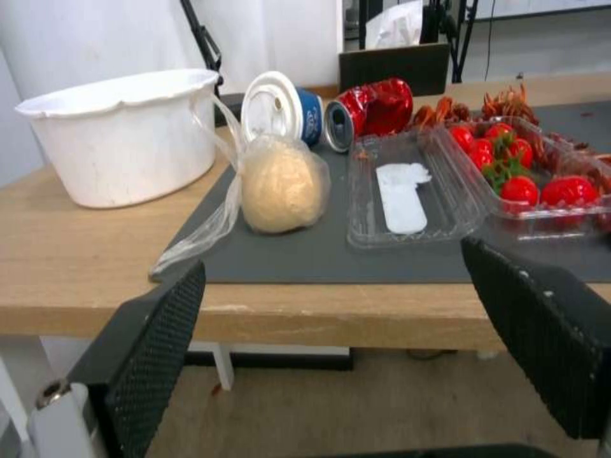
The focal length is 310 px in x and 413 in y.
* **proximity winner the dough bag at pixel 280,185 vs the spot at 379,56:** The dough bag at pixel 280,185.
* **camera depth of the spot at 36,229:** 34.7cm.
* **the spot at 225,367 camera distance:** 114.2cm.
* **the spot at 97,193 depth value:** 35.4cm.
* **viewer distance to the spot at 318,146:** 45.9cm.
